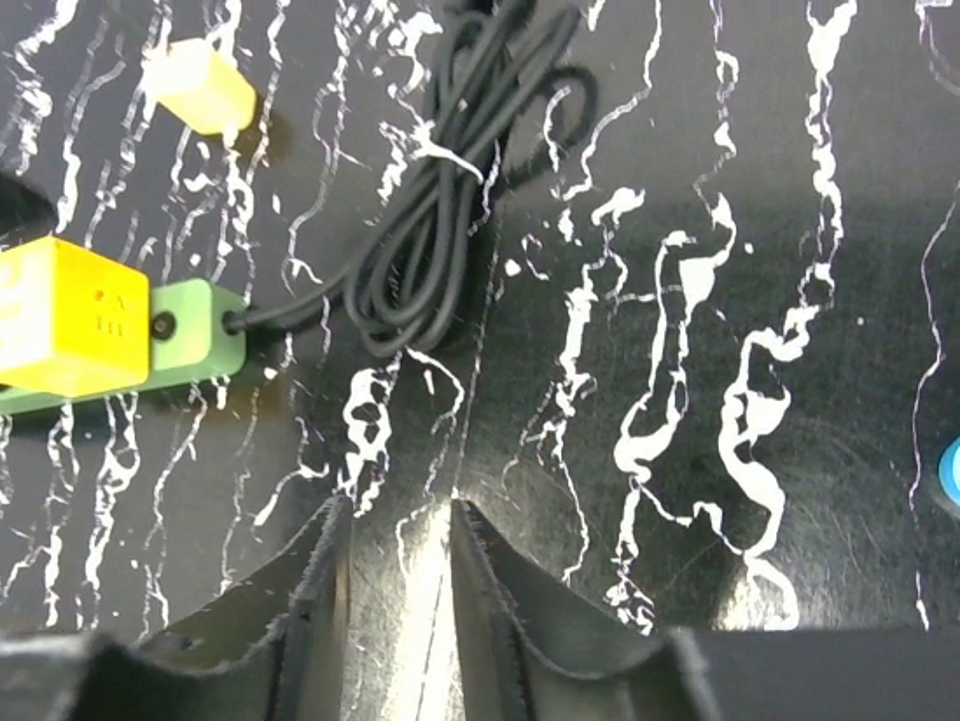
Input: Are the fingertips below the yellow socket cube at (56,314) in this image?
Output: Yes
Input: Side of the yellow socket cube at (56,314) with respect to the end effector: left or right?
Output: Left
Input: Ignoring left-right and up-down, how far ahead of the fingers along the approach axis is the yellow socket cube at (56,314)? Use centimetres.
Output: Roughly 15.5 cm
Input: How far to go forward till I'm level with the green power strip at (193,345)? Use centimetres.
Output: Roughly 17.6 cm
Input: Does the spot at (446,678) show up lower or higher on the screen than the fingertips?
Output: Lower
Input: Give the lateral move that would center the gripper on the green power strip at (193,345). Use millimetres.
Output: Left by 107 mm
